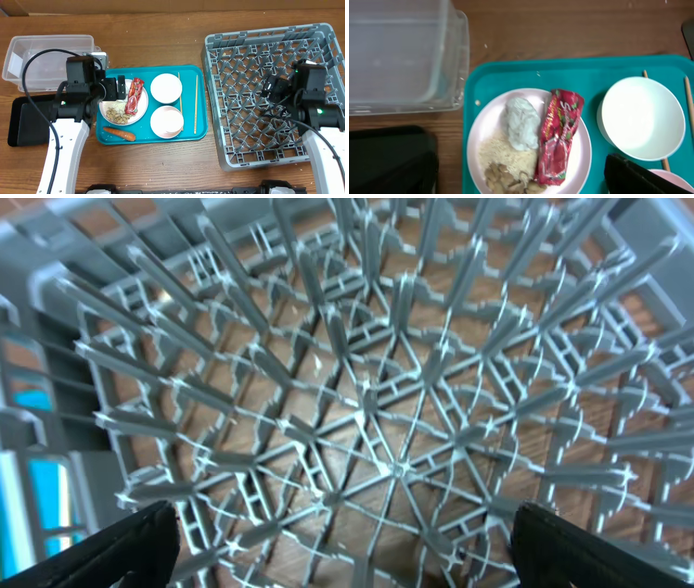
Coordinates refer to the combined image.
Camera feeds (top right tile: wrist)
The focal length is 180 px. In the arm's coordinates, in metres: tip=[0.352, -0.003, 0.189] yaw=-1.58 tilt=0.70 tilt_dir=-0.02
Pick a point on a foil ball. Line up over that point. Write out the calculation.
Foil ball: pixel (522, 123)
Spot straight below the gripper: (519, 147)
Error right in the image: about 0.005 m
Error up in the image: about 0.034 m
Image right, in the arm's axes = (cos(yaw), sin(yaw)) = (cos(-1.58), sin(-1.58)) = (-0.009, -1.000)
Image up, in the arm's axes = (-sin(yaw), cos(yaw)) = (1.000, -0.009)
Move = error right * image right + error up * image up = 0.005 * (-0.009, -1.000) + 0.034 * (1.000, -0.009) = (0.034, -0.005) m
Target = tip + move = (0.352, -0.003) + (0.034, -0.005) = (0.386, -0.008) m
Length of the move = sqrt(0.034^2 + (-0.005)^2) = 0.034 m
Lined up before the move (within 0.02 m)? 0.034 >= 0.02, so no
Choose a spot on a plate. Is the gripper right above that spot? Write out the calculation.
Plate: pixel (483, 125)
Spot straight below the gripper: (519, 147)
Error right in the image: about -0.058 m
Error up in the image: about 0.032 m
Image right, in the arm's axes = (cos(yaw), sin(yaw)) = (cos(-1.58), sin(-1.58)) = (-0.009, -1.000)
Image up, in the arm's axes = (-sin(yaw), cos(yaw)) = (1.000, -0.009)
Move = error right * image right + error up * image up = -0.058 * (-0.009, -1.000) + 0.032 * (1.000, -0.009) = (0.033, 0.058) m
Target = tip + move = (0.352, -0.003) + (0.033, 0.058) = (0.385, 0.055) m
Length of the move = sqrt(0.033^2 + 0.058^2) = 0.067 m
Lined up (within 0.02 m)? 0.067 >= 0.02, so no
